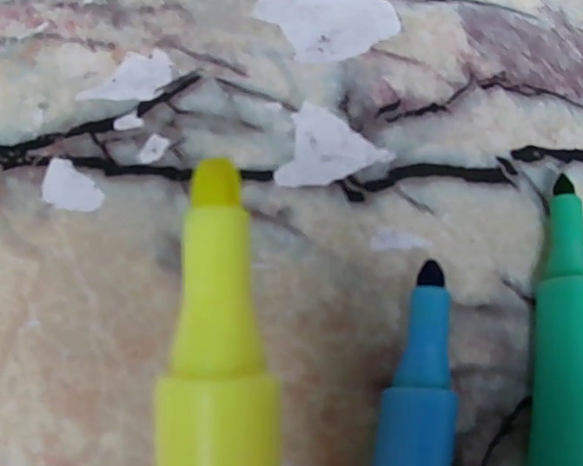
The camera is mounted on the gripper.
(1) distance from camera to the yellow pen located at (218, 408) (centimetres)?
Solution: 5.7
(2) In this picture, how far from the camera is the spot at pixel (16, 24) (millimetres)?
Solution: 132
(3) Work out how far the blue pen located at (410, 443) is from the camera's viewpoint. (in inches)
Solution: 3.8
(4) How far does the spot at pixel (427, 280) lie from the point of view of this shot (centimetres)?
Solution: 11.2
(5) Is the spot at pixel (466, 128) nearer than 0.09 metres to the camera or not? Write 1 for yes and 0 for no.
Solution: 0
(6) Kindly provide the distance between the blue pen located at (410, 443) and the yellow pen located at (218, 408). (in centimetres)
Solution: 5.2
